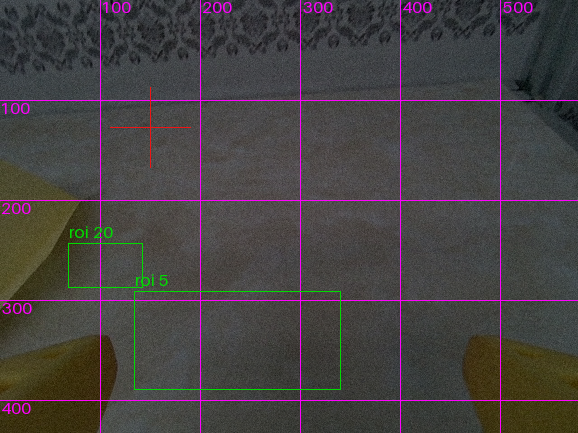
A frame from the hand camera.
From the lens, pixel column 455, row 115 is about 35.2 centimetres away.
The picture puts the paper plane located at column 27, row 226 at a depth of 24.9 centimetres.
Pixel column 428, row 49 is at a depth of 42.1 centimetres.
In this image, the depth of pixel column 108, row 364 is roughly 9.1 centimetres.
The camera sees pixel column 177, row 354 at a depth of 19.0 centimetres.
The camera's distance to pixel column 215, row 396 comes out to 17.3 centimetres.
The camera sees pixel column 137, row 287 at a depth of 22.5 centimetres.
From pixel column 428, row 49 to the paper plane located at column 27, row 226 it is 44.5 centimetres.
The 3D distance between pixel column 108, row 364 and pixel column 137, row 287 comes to 14.3 centimetres.
